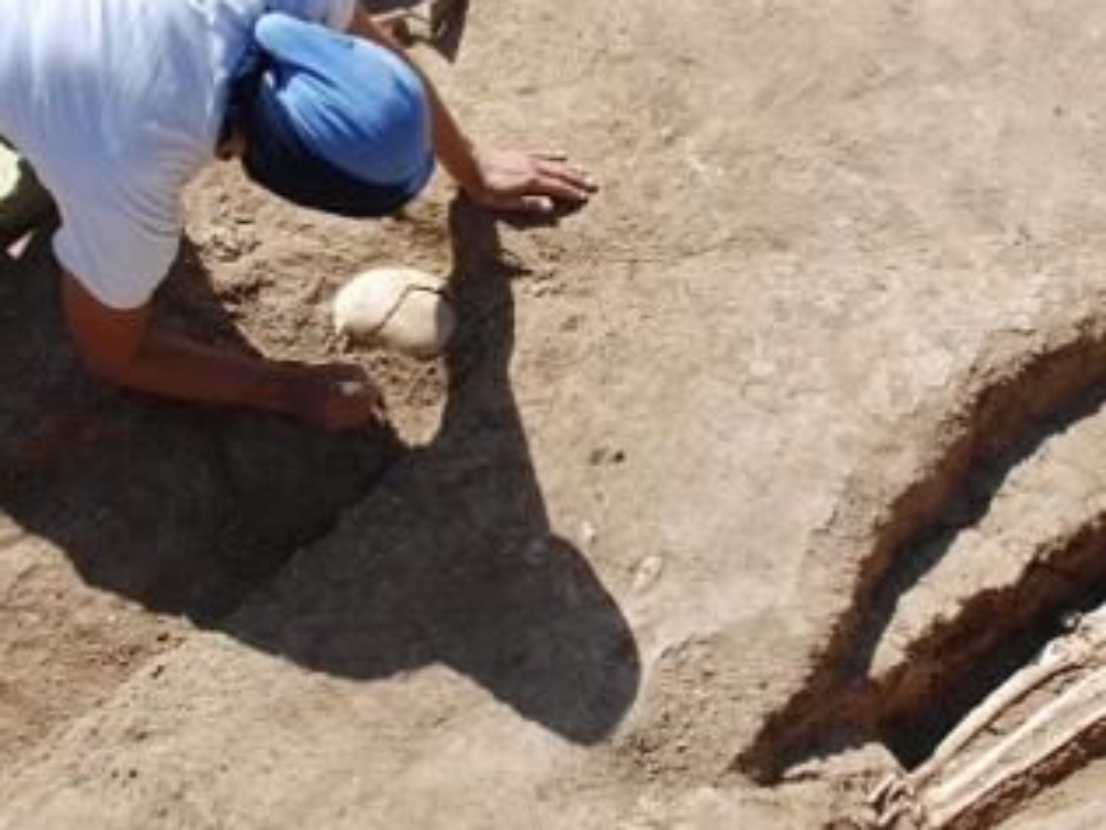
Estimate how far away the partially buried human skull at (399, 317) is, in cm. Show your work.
Endpoints: (330, 312), (453, 312)
True size ≈ 24.4 cm
Size in pixels = 453 − 330 = 123 px
Focal length ≈ 1810 px
Distance = focal length × true size ÷ size in pixels = 1810 × 24.4 ÷ 123 = 359.1 cm
